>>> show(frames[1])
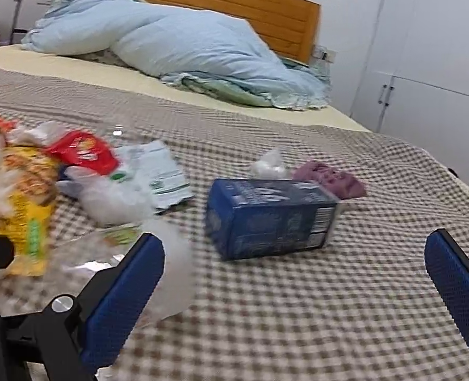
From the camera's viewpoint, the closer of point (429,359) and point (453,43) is point (429,359).
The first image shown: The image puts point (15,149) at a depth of 13 inches.
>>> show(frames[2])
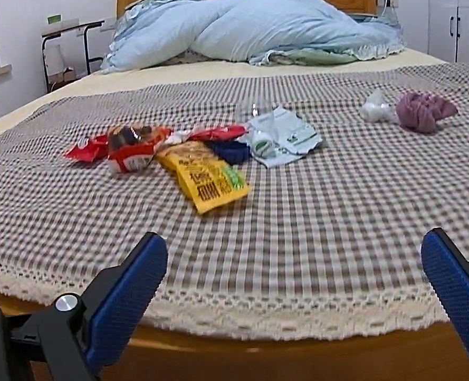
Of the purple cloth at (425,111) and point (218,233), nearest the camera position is point (218,233).
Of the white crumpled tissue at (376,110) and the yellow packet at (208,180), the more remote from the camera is the white crumpled tissue.
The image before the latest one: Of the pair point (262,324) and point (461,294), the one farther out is point (262,324).
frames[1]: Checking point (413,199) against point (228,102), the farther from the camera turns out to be point (228,102).
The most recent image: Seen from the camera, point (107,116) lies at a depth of 30 inches.
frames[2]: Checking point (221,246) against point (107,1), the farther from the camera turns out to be point (107,1).
